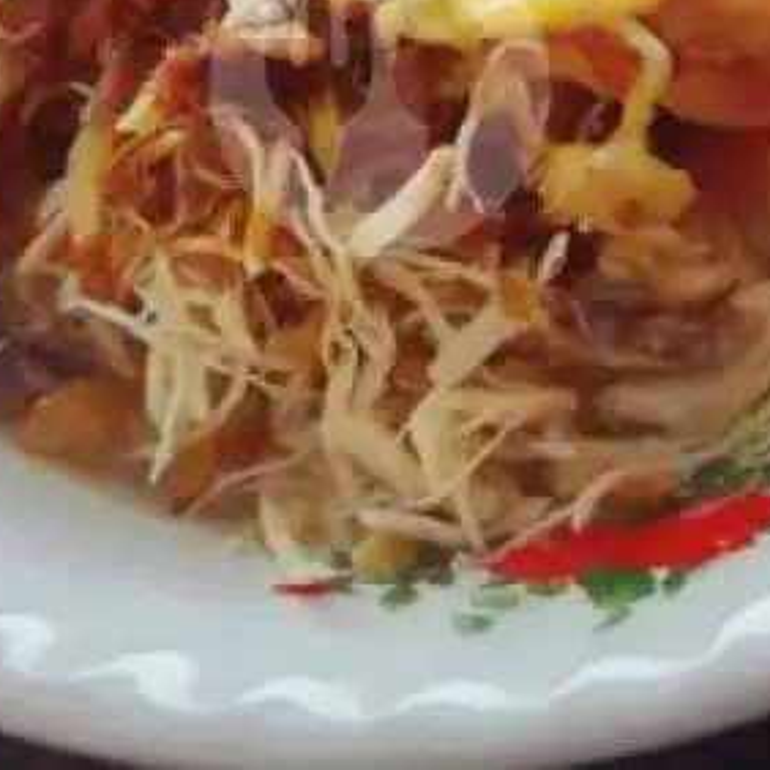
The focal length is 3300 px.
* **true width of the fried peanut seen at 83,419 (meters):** 0.01
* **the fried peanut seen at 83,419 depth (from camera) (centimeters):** 39
